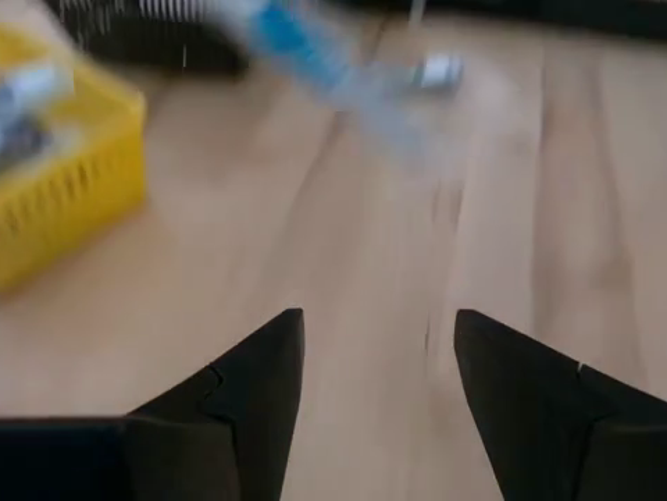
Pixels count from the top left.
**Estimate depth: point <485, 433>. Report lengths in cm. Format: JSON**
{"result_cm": 8.9}

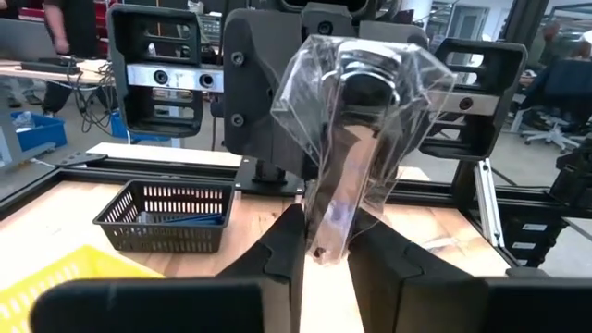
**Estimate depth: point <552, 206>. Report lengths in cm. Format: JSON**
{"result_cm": 57.4}

